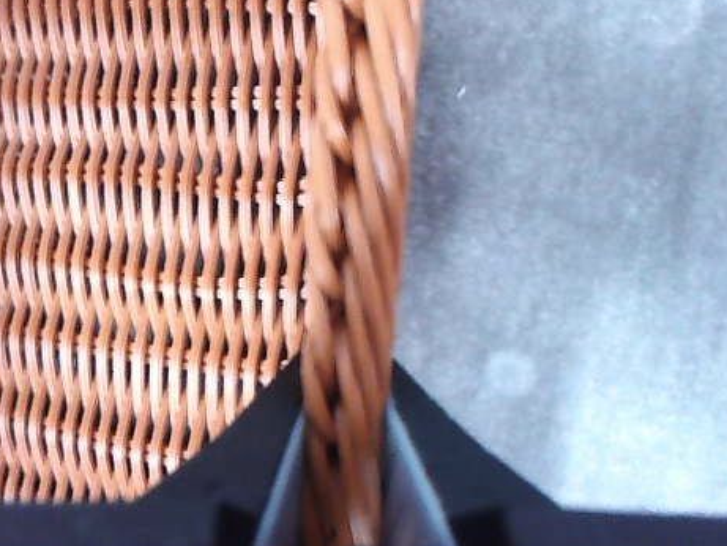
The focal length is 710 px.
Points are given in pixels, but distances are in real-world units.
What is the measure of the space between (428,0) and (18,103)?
4.16 inches

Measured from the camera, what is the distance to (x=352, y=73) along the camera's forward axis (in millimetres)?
101

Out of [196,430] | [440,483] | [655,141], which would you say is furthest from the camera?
[196,430]

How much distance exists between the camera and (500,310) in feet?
0.529

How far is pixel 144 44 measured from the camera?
16.6cm

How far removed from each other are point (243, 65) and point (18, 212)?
0.072m

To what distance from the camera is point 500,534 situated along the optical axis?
0.064 meters

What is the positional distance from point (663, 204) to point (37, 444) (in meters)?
0.161

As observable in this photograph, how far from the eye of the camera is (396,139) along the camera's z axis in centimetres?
10.2

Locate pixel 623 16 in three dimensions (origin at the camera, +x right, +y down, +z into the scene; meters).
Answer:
(0.054, -0.053, 0.146)

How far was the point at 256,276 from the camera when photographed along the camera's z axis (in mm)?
163

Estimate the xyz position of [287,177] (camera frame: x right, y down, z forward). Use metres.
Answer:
(-0.017, -0.021, 0.158)

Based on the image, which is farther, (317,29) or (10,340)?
(10,340)

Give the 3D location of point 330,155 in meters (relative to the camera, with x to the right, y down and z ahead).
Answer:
(-0.005, -0.017, 0.102)

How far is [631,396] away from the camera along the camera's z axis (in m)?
0.156

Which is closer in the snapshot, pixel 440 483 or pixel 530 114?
pixel 440 483

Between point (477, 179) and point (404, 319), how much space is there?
0.037m

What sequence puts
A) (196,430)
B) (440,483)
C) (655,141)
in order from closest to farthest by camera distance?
1. (440,483)
2. (655,141)
3. (196,430)

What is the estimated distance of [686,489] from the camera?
0.155m

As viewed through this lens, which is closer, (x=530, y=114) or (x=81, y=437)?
(x=530, y=114)

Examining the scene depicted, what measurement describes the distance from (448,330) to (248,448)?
0.080 m

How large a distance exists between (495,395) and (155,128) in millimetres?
100

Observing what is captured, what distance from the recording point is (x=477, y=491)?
0.086 meters
